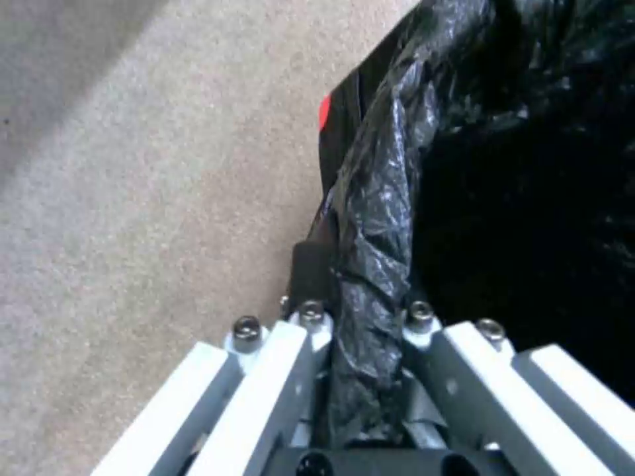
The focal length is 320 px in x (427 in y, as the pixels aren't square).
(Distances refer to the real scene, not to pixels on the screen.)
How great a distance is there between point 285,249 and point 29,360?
0.234 metres

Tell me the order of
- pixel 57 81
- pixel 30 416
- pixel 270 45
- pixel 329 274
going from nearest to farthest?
pixel 329 274 → pixel 30 416 → pixel 57 81 → pixel 270 45

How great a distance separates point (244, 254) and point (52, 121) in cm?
21.4

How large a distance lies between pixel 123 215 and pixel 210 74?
0.153 m

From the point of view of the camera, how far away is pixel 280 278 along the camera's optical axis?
13.29 inches

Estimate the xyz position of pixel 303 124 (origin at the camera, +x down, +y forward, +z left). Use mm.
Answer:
(-101, 389, 16)

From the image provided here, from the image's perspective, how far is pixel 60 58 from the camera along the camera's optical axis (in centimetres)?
33.3

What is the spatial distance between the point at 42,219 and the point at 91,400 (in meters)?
0.134

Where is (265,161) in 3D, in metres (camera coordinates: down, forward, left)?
(-0.064, 0.365, 0.057)

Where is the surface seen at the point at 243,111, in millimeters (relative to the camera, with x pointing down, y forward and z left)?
(-108, 372, 84)

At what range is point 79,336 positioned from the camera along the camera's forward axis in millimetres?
284

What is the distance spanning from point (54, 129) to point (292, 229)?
9.74 inches

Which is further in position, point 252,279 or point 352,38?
point 352,38

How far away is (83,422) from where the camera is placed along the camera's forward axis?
272 millimetres

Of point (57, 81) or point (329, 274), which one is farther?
point (57, 81)

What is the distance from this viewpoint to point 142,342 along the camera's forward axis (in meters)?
0.296

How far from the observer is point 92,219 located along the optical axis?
12.08 inches

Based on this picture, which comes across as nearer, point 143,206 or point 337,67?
point 143,206

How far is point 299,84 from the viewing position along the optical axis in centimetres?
39.8

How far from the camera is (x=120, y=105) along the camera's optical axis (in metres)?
0.338

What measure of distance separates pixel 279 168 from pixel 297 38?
0.465 ft

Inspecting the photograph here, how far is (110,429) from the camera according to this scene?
0.277 m

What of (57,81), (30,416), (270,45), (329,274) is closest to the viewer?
(329,274)
